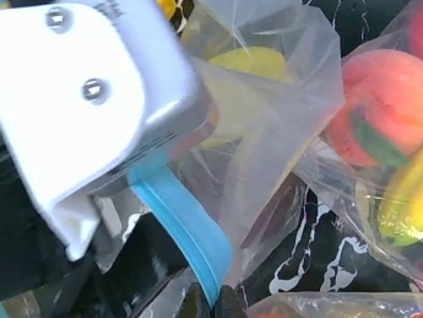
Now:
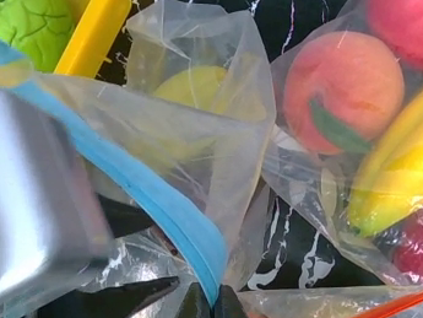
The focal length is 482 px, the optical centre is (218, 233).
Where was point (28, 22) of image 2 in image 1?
hidden
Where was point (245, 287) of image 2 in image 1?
[267, 292]
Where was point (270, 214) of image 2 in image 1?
[295, 222]
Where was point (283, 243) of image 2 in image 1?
[308, 251]
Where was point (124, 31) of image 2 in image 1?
hidden
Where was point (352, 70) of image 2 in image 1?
[397, 86]
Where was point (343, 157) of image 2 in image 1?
[380, 169]
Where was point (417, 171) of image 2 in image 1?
out of view
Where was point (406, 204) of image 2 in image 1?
out of view
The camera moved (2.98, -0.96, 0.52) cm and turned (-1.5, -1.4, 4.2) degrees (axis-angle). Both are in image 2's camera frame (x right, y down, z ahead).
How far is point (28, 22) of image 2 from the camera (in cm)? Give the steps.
Match in image 1: hidden, so can't triangulate
Depth ≈ 32.7 cm
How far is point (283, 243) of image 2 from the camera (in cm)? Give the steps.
Match in image 1: (308, 251)
Lens distortion: small
With the camera's turn undone = (308, 251) rotated by (1.5, 1.4, -4.2) degrees = (321, 231)
Disparity in x = 321 − 283 = 38 px
Pixels from centre = 321 − 218 = 103 px
Depth = (focal length × move right − pixels from centre × move ahead) ÷ disparity = (482 × 2.98 − 103 × 0.52) ÷ 38 = (1436.36 − 53.56) ÷ 38 = 1382.8 ÷ 38 = 36.4 cm
